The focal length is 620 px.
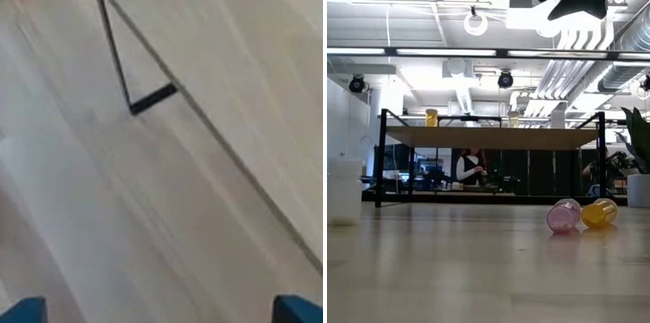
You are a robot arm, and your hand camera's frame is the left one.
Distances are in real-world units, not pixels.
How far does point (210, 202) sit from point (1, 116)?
0.21m

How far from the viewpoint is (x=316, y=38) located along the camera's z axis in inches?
14.18

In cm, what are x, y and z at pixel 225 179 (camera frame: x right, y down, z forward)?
(4.9, 1.5, 49.2)

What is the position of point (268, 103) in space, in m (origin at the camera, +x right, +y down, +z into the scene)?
(0.057, -0.030, 0.341)

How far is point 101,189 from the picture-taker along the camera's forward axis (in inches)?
19.71

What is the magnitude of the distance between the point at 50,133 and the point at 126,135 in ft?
0.22

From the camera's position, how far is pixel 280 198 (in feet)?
1.02

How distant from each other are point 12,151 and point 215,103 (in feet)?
0.80

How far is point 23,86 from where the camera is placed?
1.865 ft

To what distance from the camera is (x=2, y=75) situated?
1.900 feet

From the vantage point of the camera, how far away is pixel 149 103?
53.9 centimetres

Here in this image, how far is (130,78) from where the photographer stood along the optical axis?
55.6cm

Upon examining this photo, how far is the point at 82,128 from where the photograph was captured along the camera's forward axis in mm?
535

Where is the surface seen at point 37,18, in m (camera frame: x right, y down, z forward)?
(-0.124, -0.140, 0.612)

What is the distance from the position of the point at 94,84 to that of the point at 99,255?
0.17 metres

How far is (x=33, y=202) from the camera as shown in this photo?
501 millimetres
